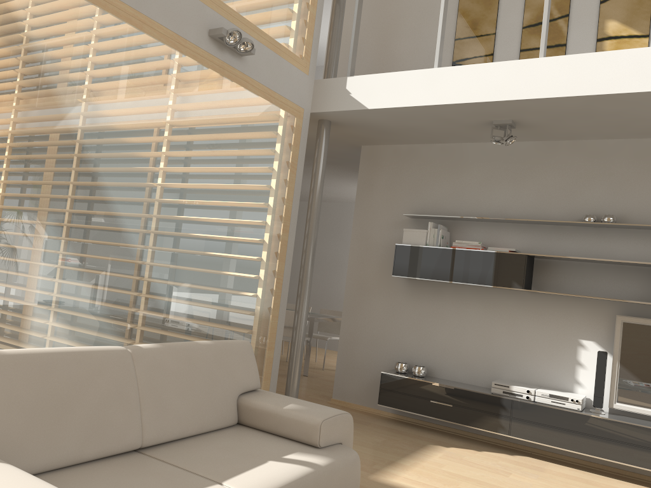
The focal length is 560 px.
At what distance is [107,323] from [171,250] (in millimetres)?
644

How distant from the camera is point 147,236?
11.6 ft

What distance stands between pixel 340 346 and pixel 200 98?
302cm

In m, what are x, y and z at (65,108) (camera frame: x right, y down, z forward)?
(-1.39, -0.72, 3.01)

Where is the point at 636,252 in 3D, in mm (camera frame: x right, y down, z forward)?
(2510, 69, 4548)

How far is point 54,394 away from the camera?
2.12 m

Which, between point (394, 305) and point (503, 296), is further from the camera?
point (394, 305)

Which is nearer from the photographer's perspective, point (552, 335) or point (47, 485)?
point (47, 485)

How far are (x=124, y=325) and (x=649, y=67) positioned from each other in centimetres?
372

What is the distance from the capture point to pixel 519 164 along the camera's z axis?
5109mm

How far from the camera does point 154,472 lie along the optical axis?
2.18 m

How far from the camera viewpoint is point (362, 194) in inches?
232

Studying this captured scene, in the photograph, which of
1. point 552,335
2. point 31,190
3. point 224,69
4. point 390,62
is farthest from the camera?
point 390,62

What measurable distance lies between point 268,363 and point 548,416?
2.29m

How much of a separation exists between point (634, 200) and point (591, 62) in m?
1.36

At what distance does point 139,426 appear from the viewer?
7.86 feet

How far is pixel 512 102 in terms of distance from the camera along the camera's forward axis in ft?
13.6

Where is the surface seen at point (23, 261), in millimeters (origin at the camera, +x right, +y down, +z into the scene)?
(-1540, 89, 2872)

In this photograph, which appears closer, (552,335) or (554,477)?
(554,477)

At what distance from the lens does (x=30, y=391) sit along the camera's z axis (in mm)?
2039

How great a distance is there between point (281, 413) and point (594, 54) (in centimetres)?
314

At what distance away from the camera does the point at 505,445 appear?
486 centimetres

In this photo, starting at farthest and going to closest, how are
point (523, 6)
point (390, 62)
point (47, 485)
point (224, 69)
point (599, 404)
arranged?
point (390, 62)
point (523, 6)
point (599, 404)
point (224, 69)
point (47, 485)
